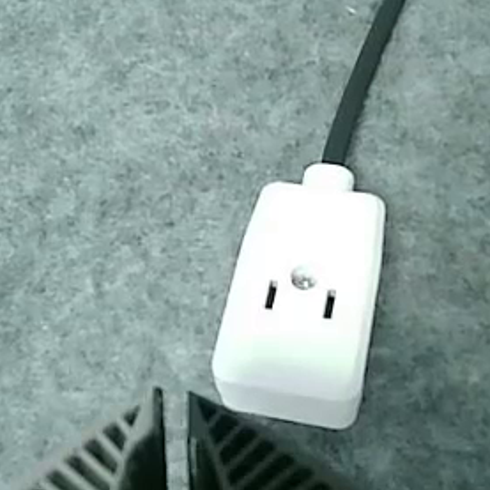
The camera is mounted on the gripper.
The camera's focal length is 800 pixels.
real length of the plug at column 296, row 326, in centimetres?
5.7 cm
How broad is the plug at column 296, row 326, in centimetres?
2.9 cm
